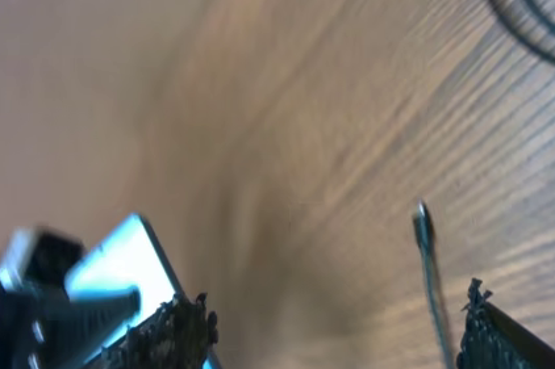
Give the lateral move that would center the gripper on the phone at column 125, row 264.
Left 5.8in.
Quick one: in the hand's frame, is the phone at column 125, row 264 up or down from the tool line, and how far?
Down 4.3in.
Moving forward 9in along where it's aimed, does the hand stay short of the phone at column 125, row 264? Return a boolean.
False
